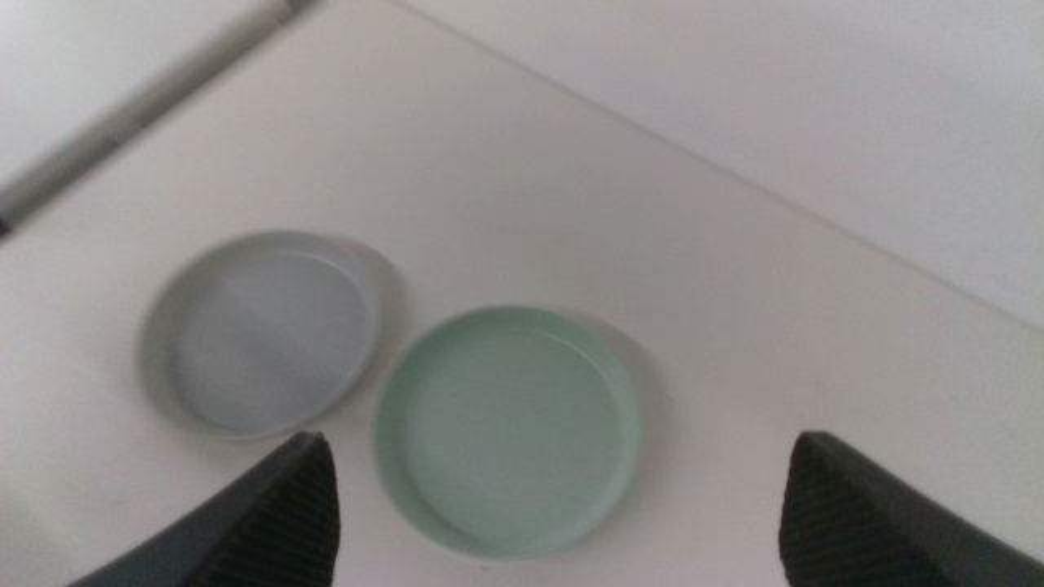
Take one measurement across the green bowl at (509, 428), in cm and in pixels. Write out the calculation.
Real size ≈ 18.4 cm
Edges: (374, 433), (641, 433)
Apparent size = 641 − 374 = 267 px
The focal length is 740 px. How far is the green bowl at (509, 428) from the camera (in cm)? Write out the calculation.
Depth = focal length × real size ÷ apparent size = 740 × 18.4 ÷ 267 = 51.0 cm
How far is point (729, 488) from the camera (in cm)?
49.2
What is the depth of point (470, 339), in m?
0.562
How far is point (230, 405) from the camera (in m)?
0.548
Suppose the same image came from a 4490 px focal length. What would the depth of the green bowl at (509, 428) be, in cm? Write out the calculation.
Depth = focal length × real size ÷ apparent size = 4490 × 18.4 ÷ 267 = 309.4 cm
